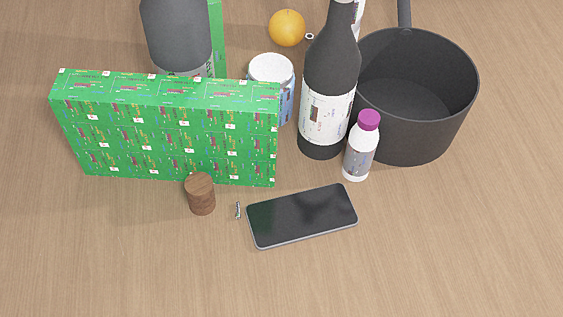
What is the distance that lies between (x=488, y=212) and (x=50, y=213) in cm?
64.8

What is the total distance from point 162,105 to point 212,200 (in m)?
0.165

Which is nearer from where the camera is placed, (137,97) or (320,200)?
(137,97)

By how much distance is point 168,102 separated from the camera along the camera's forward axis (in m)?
0.642

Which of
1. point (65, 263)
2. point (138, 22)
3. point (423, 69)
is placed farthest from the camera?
point (138, 22)

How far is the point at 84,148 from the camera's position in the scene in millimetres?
723

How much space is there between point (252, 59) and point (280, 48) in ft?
0.602

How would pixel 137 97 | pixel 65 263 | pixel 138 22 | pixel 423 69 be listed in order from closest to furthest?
pixel 137 97, pixel 65 263, pixel 423 69, pixel 138 22

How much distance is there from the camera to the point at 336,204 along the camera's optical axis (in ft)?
2.484

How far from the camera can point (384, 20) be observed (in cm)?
101.4

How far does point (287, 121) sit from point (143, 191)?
0.259m

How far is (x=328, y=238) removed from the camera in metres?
0.733

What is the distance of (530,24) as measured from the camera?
1.023m

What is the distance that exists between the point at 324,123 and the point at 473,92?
0.237 meters

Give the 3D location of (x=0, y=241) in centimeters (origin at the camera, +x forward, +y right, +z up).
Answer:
(71.2, -39.5, -11.7)

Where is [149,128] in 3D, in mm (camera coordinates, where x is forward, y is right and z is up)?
(676, -175, 40)

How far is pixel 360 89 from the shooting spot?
899 mm

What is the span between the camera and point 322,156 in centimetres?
80.4

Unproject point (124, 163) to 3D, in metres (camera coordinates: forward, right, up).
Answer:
(0.749, -0.231, -0.008)

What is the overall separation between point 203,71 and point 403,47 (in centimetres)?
35.1

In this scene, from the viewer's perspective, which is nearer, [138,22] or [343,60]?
[343,60]

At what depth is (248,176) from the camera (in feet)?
2.484
